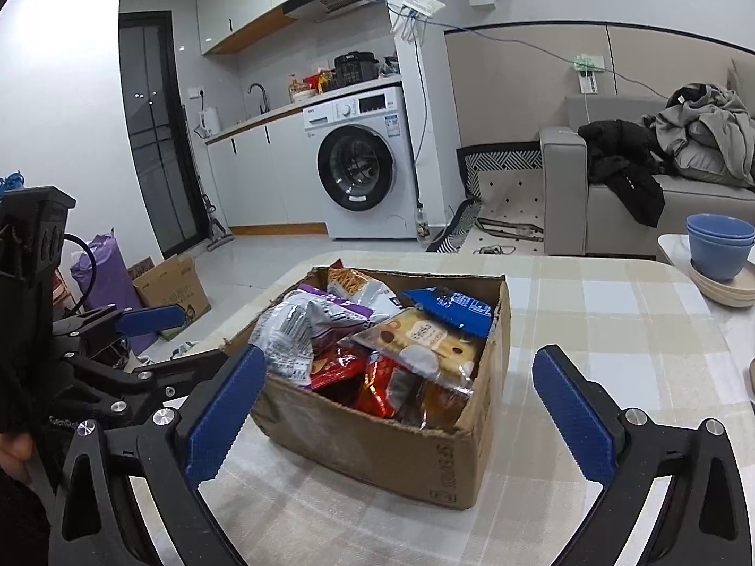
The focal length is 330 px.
**The red chip bag at (388, 384) is how far from the cardboard box at (173, 281)? Measure in mm. Just the number.**
1796

**Need the blue packet's length. Measure in mm. Just the number.**
69

**Tell me which of the red chip bag at (388, 384) and the cardboard box at (173, 281) sits nearer to the lens.**
red chip bag

**Distance of the blue packet from the lens? Measure in mm. Just the number.**
247

